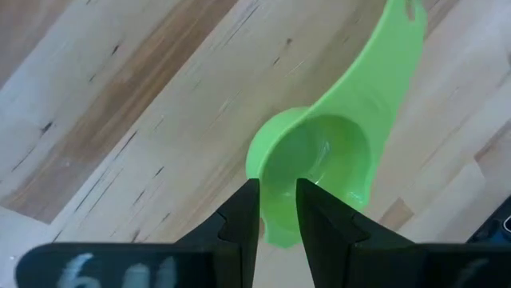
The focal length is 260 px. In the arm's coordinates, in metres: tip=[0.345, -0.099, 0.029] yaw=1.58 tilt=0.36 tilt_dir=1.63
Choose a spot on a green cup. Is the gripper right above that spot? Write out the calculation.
Green cup: at (318, 143)
Going straight down, the gripper lands at: (255, 164)
Gap right in the picture ≈ 0.037 m
Gap up in the picture ≈ 0.008 m
Picture right, in the arm's axes = (cos(yaw), sin(yaw)) = (cos(1.58), sin(1.58)) = (-0.009, 1.000)
Picture up, in the arm's axes = (-sin(yaw), cos(yaw)) = (-1.000, -0.009)
Move = gap right × picture right + gap up × picture up = 0.037 × (-0.009, 1.000) + 0.008 × (-1.000, -0.009) = (-0.008, 0.037) m
New position = tip + move = (0.345, -0.099) + (-0.008, 0.037) = (0.337, -0.062) m
Length of the move = √((-0.008)² + 0.037²) = 0.038 m
Lined up (within 0.02 m)? 0.038 ≥ 0.02, so no
